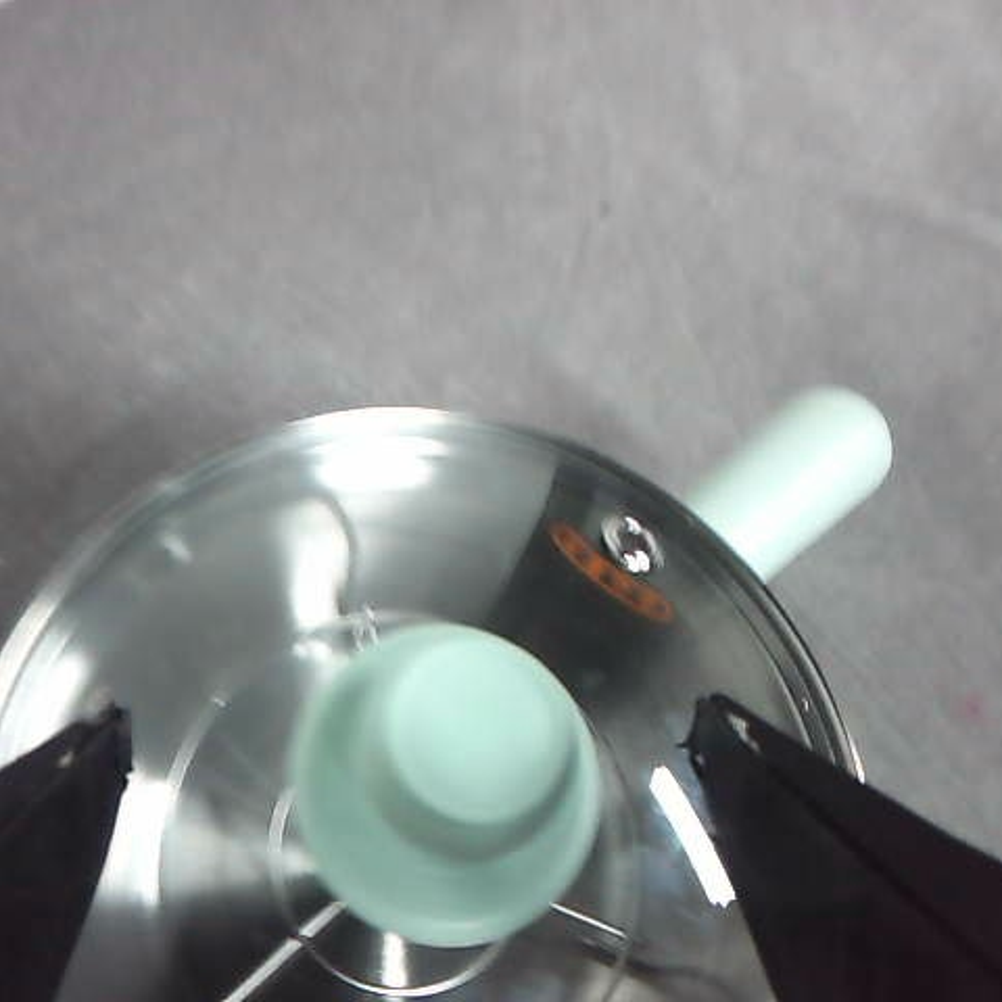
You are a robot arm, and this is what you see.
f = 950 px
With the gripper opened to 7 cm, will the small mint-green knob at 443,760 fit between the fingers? Yep
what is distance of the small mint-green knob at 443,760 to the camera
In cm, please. 13.1 cm
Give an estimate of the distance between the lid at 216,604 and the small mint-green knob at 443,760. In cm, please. 8.1 cm
